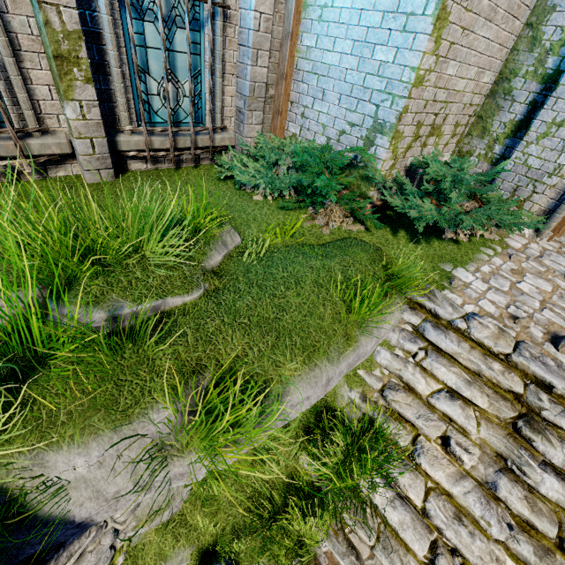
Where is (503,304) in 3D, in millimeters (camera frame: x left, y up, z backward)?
(-3495, -342, -4465)

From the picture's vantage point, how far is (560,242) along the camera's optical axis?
6035 mm

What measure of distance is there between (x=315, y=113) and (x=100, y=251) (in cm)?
507

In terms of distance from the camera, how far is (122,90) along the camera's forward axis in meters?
4.46

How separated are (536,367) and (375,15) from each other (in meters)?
5.62

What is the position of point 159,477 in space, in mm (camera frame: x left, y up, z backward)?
(1021, -1614, -2342)

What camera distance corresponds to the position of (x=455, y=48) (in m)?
4.46

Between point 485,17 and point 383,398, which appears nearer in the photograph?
point 383,398

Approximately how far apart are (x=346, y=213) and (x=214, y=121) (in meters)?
3.25

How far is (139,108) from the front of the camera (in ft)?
16.0

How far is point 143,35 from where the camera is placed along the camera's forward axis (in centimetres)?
439

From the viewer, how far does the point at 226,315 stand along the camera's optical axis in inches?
121

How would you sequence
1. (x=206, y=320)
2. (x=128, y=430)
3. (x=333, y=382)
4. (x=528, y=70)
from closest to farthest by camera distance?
(x=128, y=430) → (x=206, y=320) → (x=333, y=382) → (x=528, y=70)

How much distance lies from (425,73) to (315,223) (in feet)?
9.18

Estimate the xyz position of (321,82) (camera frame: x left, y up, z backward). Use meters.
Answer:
(-0.76, 3.88, -5.48)

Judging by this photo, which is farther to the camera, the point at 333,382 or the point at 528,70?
the point at 528,70

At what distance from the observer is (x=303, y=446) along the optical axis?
153 inches

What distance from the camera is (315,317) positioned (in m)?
3.38

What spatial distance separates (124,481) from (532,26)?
9.03 m

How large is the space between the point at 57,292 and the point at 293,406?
2452 mm

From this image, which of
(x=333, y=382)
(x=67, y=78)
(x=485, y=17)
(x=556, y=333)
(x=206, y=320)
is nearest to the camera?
(x=206, y=320)

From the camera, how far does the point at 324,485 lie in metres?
3.46

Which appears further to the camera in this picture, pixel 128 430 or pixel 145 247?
pixel 145 247
